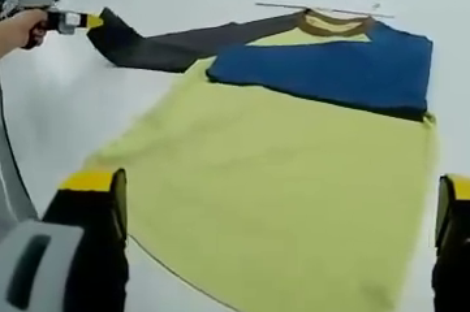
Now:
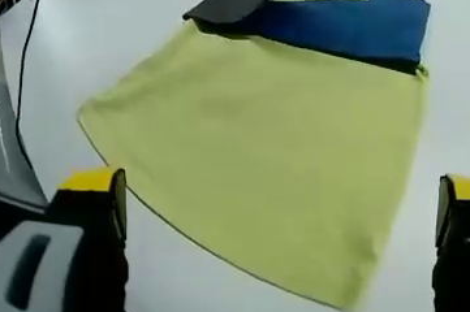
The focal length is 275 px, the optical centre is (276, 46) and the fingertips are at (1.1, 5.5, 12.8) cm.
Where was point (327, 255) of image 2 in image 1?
[345, 307]
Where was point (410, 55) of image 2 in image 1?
[417, 102]
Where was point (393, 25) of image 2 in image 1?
[398, 69]
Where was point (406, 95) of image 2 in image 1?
[415, 145]
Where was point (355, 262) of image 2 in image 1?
[372, 311]
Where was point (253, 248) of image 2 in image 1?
[270, 303]
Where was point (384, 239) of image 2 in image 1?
[399, 288]
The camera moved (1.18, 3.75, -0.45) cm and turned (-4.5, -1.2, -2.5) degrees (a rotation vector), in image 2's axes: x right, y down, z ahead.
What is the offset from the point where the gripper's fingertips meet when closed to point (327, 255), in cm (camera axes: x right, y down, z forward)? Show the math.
Match in image 1: (345, 307)
Lens distortion: too large to triangulate
Depth by eye: about 14.5 cm
Right of the camera: about 3.5 cm
Down from the camera: about 14.2 cm
Offset = (right, down, depth) - fingertips = (3.5, 14.2, 14.5) - (1.1, 5.5, 12.8) = (2.4, 8.7, 1.7) cm
Is that point where the fingertips would close? no
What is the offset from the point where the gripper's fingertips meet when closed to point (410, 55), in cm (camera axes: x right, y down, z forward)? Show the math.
Match in image 1: (417, 102)
Lens distortion: too large to triangulate
Depth by eye: about 28.0 cm
Right of the camera: about 15.0 cm
Down from the camera: about 0.9 cm
Offset = (right, down, depth) - fingertips = (15.0, 0.9, 28.0) - (1.1, 5.5, 12.8) = (13.9, -4.6, 15.2) cm
Is that point where the fingertips would close? no
